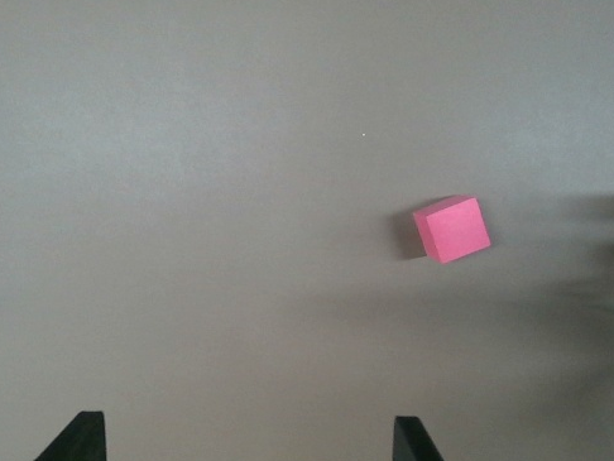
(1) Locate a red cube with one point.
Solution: (x=452, y=229)
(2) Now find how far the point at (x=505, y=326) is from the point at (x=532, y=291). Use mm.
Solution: 56 mm
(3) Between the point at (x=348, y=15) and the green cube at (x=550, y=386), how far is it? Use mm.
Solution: green cube not visible
